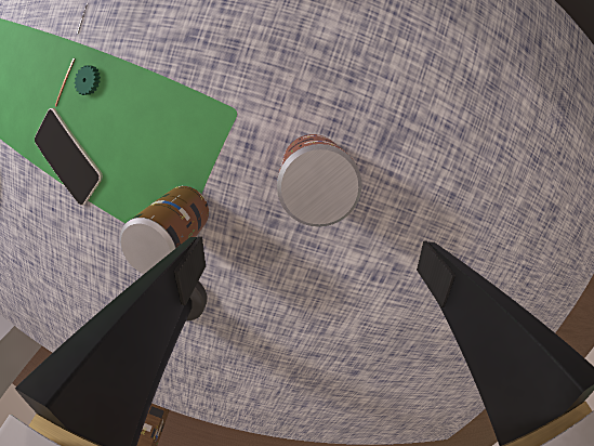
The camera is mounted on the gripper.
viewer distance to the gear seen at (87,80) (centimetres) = 27.2
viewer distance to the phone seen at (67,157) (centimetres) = 31.7
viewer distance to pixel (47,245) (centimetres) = 38.6
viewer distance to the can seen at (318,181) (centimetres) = 23.3
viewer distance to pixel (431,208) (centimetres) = 36.0
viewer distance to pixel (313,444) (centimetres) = 197.2
